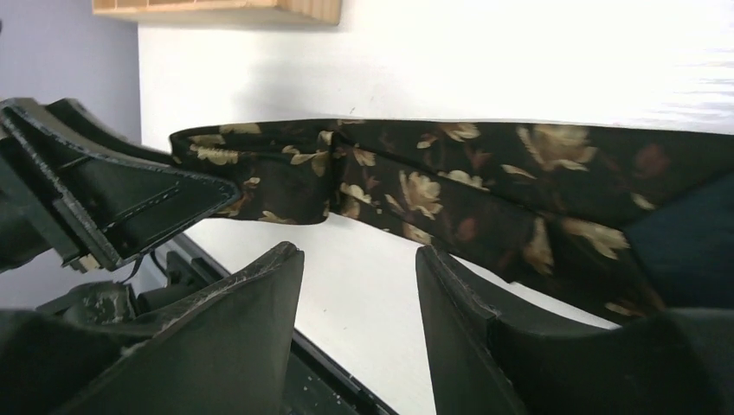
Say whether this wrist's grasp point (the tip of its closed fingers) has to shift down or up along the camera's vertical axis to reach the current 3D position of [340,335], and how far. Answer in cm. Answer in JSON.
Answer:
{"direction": "down", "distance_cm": 8.1}

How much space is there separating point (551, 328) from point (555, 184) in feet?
0.39

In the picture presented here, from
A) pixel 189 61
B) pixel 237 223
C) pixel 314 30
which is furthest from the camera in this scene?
pixel 189 61

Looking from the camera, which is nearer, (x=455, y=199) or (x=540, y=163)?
(x=540, y=163)

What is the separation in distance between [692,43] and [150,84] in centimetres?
57.5

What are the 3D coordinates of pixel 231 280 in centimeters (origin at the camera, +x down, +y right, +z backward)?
(2.0, -3.5, -10.0)

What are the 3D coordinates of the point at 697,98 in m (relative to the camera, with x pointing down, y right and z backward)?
(-0.038, 0.119, -0.132)

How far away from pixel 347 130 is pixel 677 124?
0.17 m

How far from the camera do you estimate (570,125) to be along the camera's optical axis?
0.523 ft

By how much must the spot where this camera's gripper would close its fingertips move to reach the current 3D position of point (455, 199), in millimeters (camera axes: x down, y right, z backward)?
(-22, 50, -47)

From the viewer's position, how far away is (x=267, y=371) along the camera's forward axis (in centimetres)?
10.3

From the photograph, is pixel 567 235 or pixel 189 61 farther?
pixel 189 61

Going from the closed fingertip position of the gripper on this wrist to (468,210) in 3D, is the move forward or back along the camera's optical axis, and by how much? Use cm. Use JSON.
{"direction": "forward", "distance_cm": 4.2}

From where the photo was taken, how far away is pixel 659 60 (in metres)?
0.14

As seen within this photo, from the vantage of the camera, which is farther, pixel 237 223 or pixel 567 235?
pixel 237 223

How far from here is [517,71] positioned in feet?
0.57

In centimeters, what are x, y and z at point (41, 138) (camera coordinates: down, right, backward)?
(-3.5, -16.8, -19.2)

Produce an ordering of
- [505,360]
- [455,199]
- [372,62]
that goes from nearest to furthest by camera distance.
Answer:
[505,360] → [455,199] → [372,62]

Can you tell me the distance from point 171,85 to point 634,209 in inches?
19.44

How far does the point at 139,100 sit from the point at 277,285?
2.080ft

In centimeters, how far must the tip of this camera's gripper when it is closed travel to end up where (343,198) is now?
11.0

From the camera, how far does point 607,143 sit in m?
0.15

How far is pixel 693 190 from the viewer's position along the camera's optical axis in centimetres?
13.3

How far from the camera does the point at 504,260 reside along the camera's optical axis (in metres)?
0.18

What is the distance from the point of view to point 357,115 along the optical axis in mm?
248

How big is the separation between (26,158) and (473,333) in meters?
0.24

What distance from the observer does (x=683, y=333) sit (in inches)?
1.28
